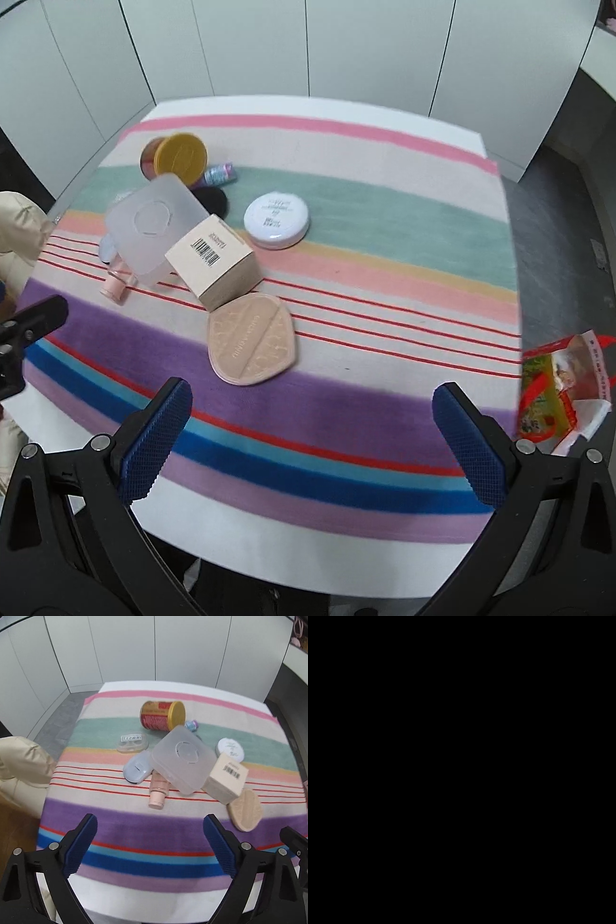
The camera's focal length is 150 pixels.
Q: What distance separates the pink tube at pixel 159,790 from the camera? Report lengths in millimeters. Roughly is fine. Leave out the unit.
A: 195
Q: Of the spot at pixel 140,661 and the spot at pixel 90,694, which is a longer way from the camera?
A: spot at pixel 90,694
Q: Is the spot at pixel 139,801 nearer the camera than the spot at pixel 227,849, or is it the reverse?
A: spot at pixel 227,849
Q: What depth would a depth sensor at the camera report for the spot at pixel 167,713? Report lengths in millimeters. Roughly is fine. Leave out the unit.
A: 204
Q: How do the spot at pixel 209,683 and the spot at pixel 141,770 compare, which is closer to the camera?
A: spot at pixel 141,770
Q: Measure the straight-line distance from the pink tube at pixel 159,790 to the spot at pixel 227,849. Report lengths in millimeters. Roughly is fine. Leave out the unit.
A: 134
